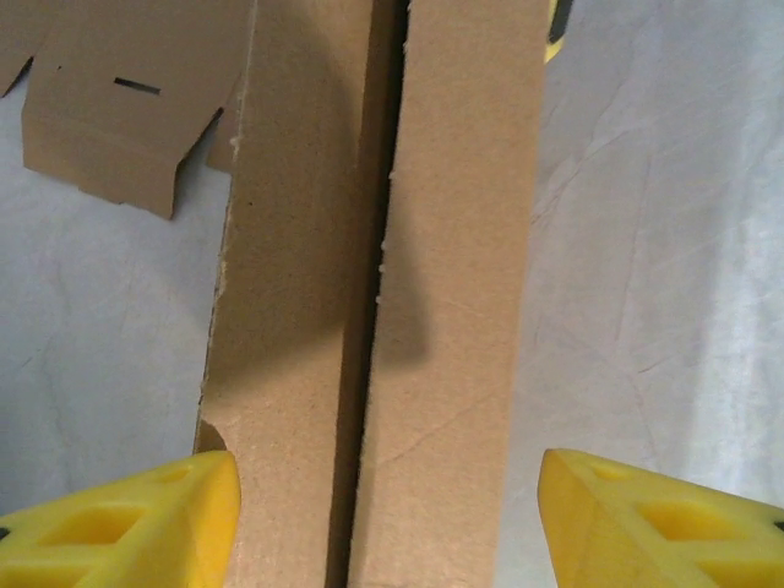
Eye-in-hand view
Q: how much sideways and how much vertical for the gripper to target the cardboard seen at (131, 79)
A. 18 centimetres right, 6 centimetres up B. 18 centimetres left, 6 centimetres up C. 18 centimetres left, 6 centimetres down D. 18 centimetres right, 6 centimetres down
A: B.
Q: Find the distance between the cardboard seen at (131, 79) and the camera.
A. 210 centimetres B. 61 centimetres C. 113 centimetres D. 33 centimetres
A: D.
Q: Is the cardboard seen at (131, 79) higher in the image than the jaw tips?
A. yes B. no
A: A.
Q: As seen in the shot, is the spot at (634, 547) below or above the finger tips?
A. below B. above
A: A.
